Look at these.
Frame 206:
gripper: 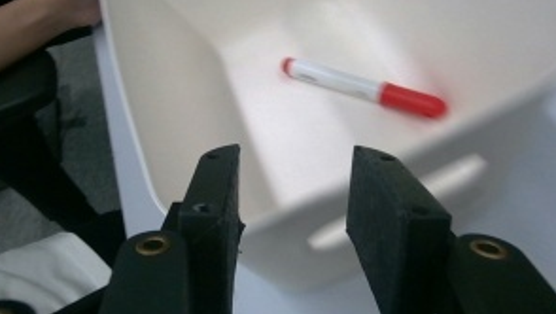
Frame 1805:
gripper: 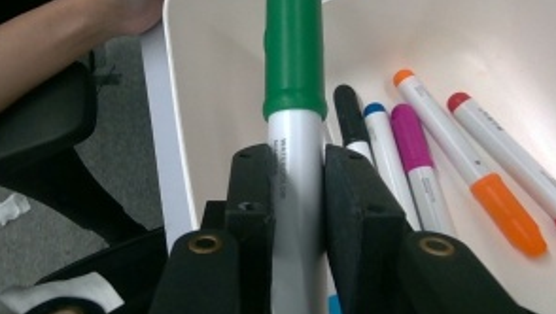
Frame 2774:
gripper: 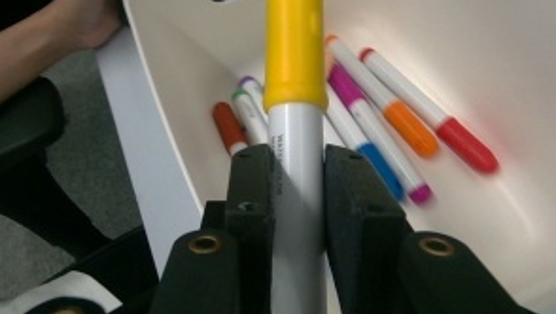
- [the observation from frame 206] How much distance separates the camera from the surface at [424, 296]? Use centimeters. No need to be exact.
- 8 cm.
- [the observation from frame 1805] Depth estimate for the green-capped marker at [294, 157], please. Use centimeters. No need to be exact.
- 10 cm.
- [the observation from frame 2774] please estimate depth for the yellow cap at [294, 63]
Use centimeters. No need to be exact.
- 11 cm.
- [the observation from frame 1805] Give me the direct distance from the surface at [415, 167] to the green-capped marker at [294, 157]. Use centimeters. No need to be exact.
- 17 cm.
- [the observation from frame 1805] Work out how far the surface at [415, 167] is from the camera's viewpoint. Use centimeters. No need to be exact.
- 25 cm.
